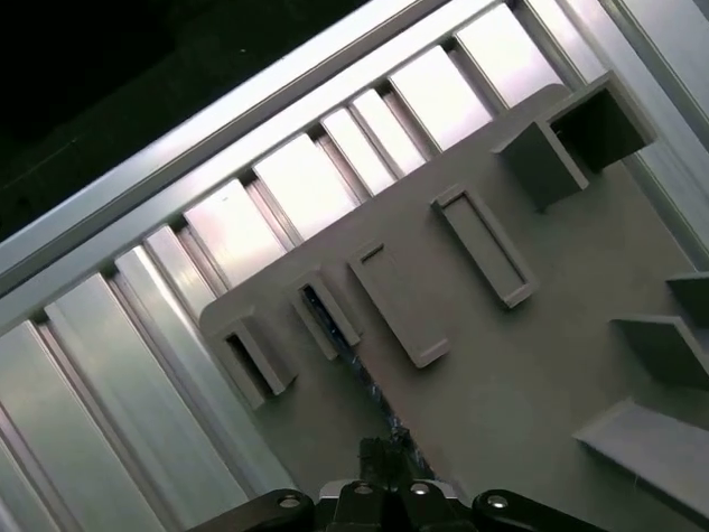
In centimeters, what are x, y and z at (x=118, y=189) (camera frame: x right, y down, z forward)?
(-11.1, -3.6, 20.8)

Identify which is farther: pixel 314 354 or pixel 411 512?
pixel 314 354

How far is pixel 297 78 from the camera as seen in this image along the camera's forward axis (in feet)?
0.699

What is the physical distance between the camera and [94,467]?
0.661 ft

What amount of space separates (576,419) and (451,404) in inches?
2.27

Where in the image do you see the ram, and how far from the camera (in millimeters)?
(371, 388), 195 millimeters

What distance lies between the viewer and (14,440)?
20.2cm

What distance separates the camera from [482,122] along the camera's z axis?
214 mm

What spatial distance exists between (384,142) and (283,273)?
0.257ft

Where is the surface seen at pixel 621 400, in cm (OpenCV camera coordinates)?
(12.2, 6.2, 20.1)

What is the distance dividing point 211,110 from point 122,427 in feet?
0.506

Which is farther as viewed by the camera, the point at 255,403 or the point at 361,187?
the point at 361,187

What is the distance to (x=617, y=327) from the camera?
0.662 ft

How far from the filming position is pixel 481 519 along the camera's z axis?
0.337 feet

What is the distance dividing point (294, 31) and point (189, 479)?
104.5 centimetres

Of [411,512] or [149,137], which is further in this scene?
[149,137]

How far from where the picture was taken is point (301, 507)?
0.339 ft

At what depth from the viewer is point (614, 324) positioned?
20.2cm
